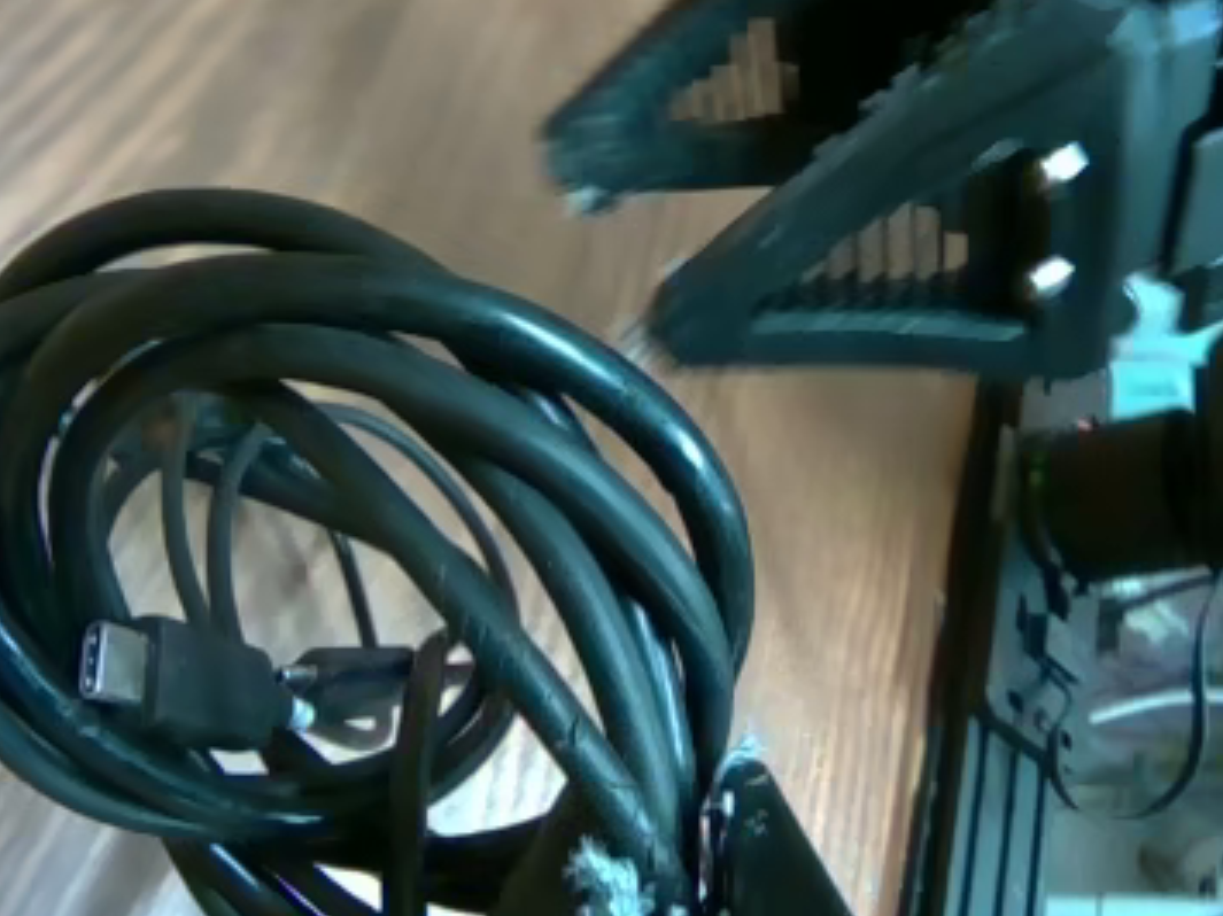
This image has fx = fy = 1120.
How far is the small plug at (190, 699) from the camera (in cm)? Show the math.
True size ≈ 1.2 cm
Edge pixels: (177, 743), (212, 631)
Size in pixels = √((212 - 177)² + (743 - 631)²) = 117 px
Depth = focal length · true size / size in pixels = 1120 · 1.2 / 117 = 11.5 cm
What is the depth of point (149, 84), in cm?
26.6
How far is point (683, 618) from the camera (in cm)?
9.1
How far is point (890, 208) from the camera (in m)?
0.167
